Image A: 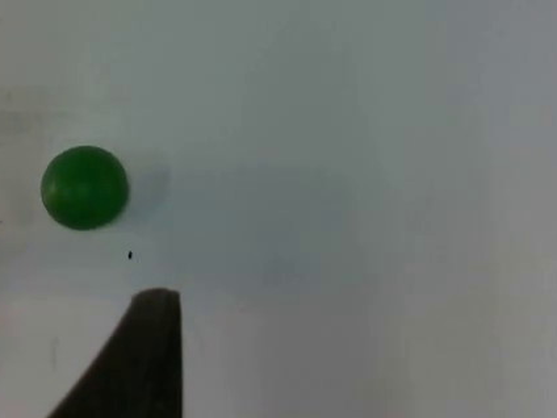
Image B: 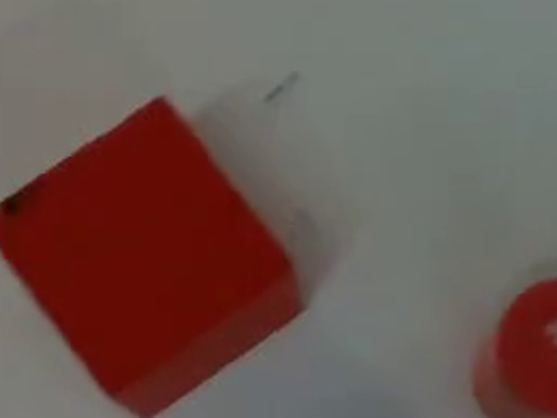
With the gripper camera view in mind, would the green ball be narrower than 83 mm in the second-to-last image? yes
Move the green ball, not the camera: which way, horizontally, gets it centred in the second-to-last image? right
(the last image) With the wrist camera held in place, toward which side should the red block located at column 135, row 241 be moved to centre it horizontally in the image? right
